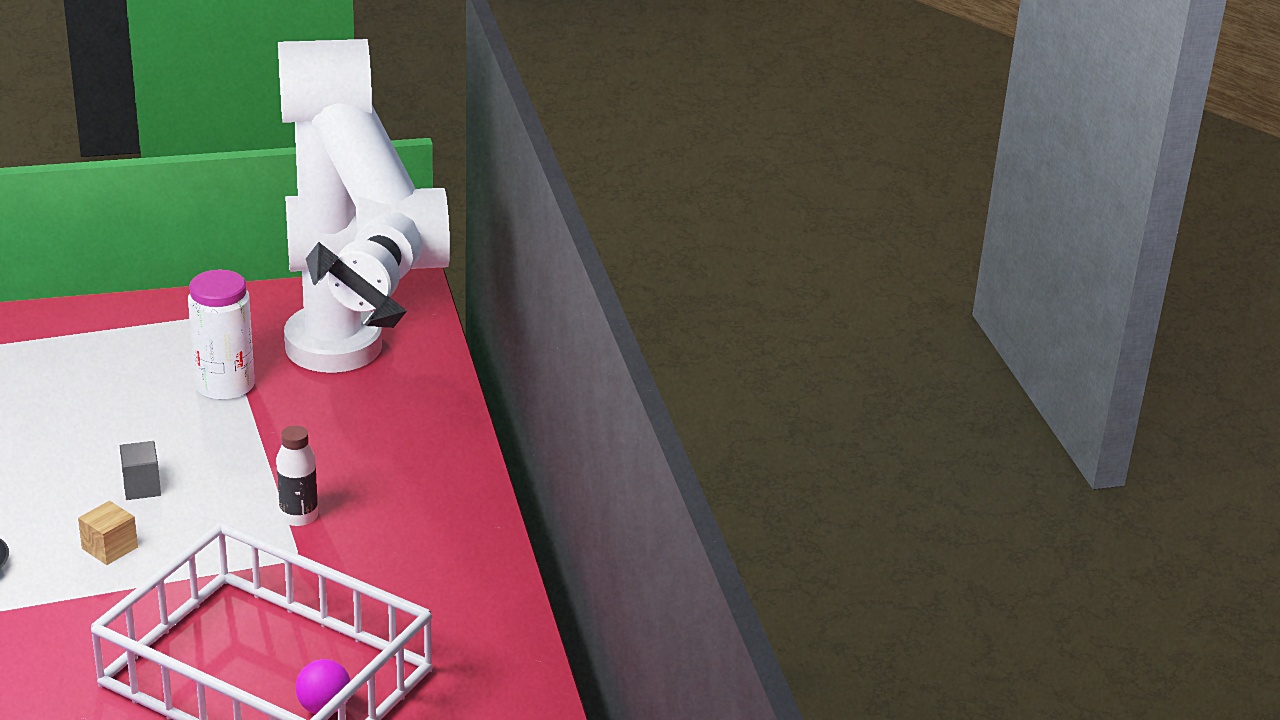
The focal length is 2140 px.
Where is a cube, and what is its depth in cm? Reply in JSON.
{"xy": [108, 532], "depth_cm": 236.1}
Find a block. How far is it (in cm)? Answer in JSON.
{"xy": [140, 470], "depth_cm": 246.1}
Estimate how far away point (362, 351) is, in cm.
271.9
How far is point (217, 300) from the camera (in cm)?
257.6
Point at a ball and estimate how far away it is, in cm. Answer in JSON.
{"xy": [320, 684], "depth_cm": 216.0}
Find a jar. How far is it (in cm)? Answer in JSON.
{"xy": [221, 335], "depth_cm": 260.0}
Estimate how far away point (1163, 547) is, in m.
3.86
